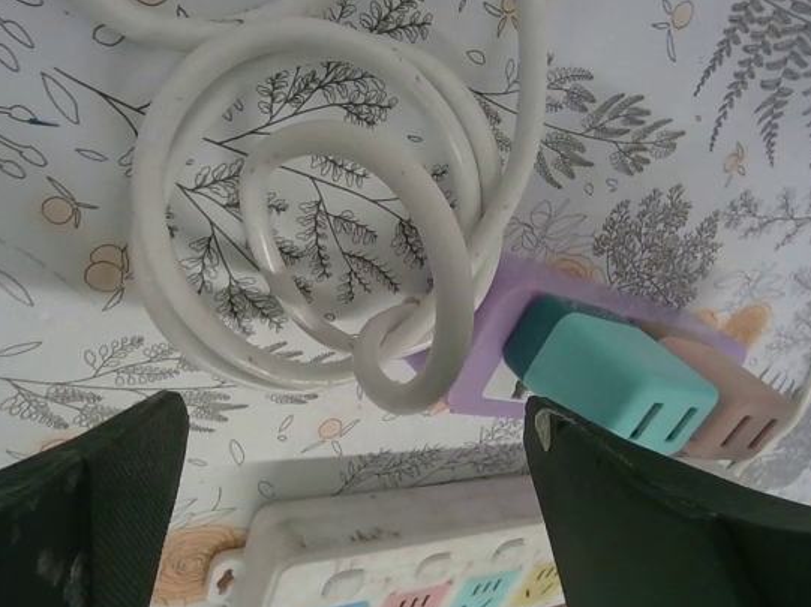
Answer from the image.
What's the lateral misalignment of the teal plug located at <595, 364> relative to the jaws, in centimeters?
6.5 cm to the right

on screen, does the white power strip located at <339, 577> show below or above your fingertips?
below

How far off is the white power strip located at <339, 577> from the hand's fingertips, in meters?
0.098 m

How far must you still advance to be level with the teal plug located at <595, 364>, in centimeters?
1.3 cm

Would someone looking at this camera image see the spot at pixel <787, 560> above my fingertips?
no

